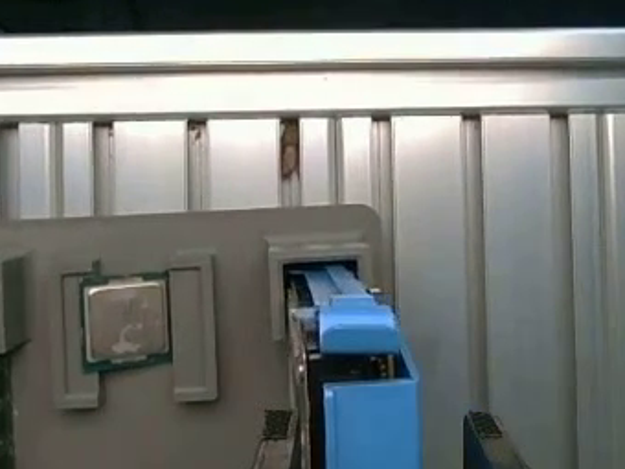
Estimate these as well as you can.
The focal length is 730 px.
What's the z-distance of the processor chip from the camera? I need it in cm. About 29.2 centimeters.
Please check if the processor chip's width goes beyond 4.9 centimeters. No.
